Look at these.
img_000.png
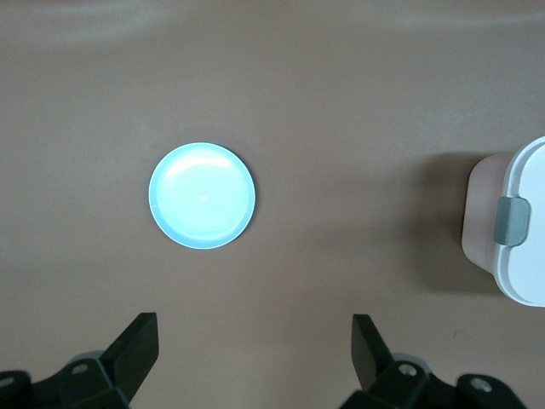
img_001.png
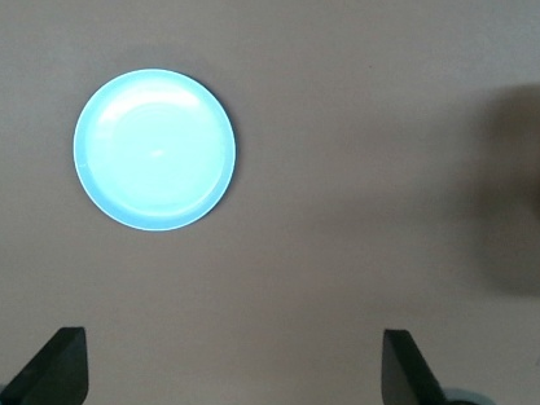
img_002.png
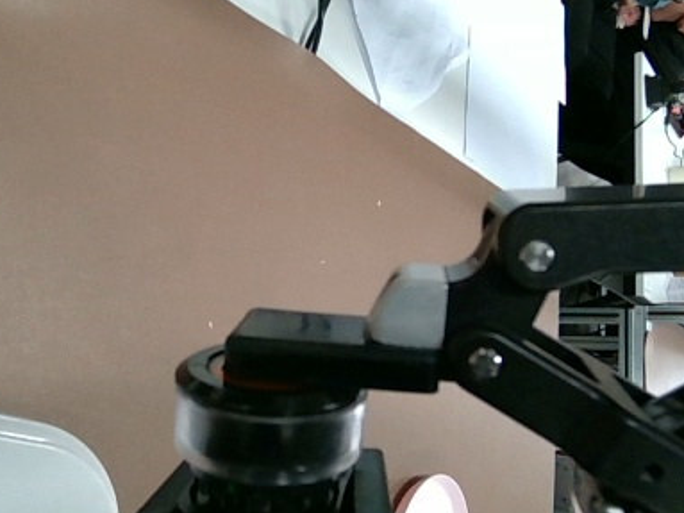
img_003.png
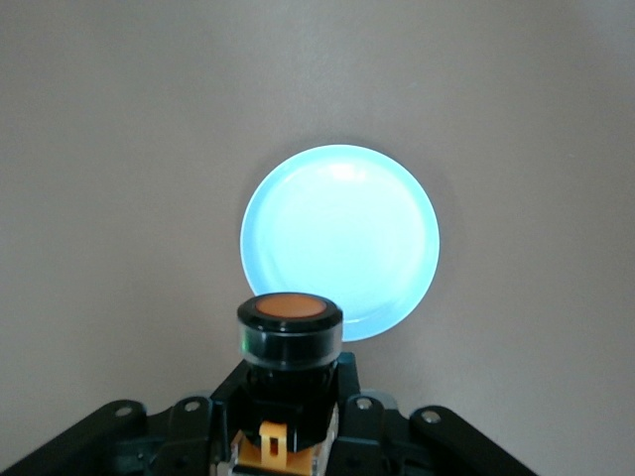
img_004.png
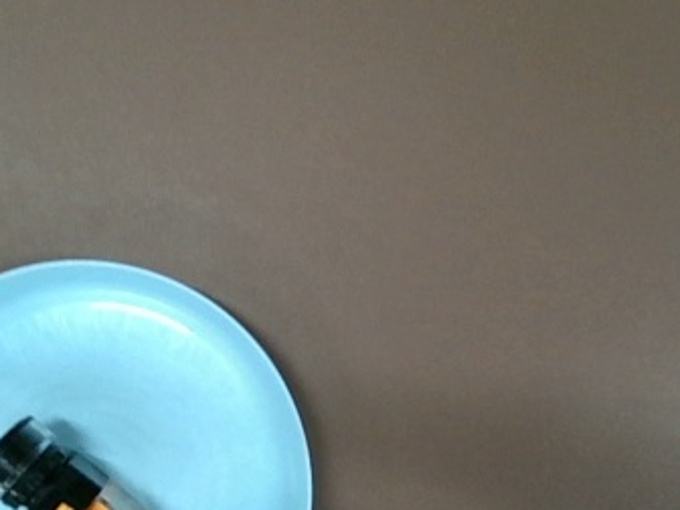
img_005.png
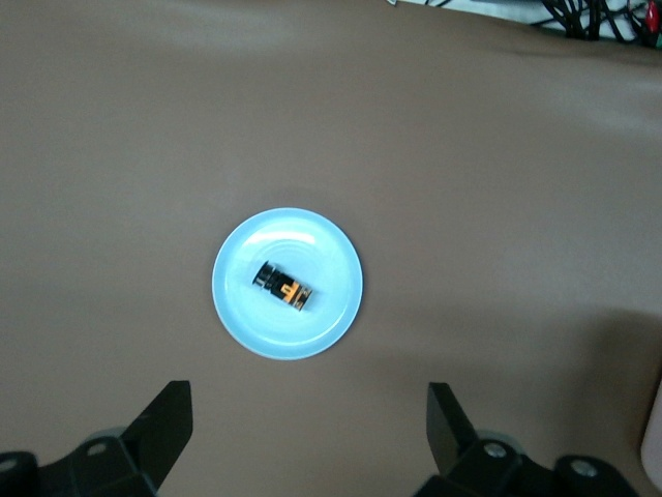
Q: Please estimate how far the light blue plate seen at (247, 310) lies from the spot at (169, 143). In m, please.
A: 0.241
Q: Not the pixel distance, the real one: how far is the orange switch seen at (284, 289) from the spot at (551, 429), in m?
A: 0.371
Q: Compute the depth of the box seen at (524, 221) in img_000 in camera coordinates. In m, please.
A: 0.437
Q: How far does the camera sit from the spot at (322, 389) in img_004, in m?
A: 0.330
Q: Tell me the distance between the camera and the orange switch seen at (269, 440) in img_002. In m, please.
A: 0.117
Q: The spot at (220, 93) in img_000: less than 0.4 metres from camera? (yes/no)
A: no
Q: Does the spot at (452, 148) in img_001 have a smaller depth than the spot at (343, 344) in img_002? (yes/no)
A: no
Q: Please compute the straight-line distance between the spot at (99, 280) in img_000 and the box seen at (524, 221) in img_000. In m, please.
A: 0.694
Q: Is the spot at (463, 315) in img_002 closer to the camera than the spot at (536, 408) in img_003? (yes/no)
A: yes
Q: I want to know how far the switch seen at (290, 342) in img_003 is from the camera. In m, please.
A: 0.121
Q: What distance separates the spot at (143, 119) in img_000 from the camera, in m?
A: 0.576
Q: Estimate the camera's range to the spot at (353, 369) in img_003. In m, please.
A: 0.145
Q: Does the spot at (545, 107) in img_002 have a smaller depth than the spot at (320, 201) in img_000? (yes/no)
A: no
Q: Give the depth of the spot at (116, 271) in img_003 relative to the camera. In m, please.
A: 0.392
